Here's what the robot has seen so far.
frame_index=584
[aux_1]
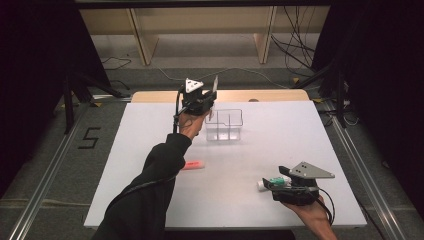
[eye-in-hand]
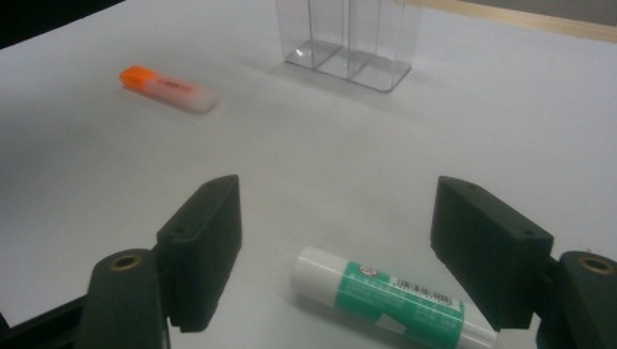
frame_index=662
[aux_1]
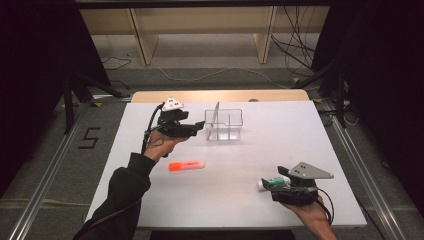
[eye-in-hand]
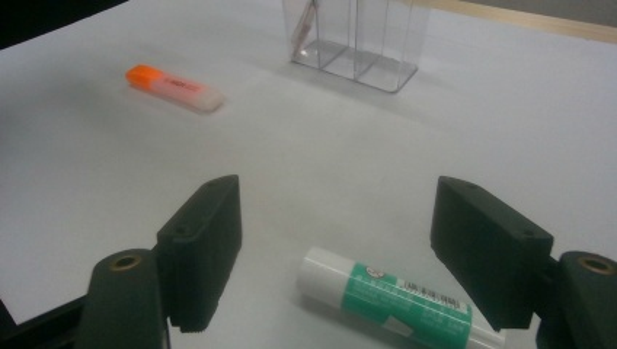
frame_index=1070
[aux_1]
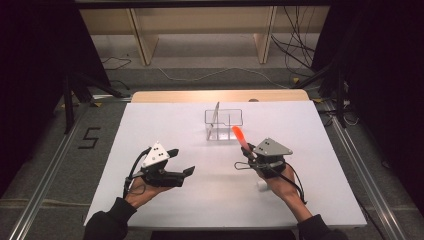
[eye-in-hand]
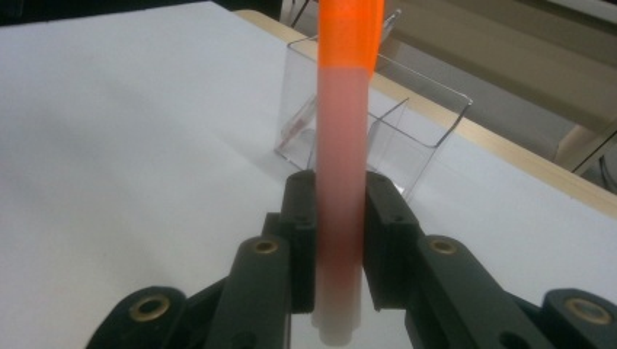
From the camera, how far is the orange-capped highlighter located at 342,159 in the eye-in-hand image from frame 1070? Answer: Approximately 3.3 inches
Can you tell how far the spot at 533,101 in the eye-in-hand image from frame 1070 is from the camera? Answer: Approximately 55.7 inches
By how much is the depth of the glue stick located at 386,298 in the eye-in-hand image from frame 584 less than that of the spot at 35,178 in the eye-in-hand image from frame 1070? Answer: 3.2 inches
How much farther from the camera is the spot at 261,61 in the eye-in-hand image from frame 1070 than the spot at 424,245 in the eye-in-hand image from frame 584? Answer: 9.1 inches
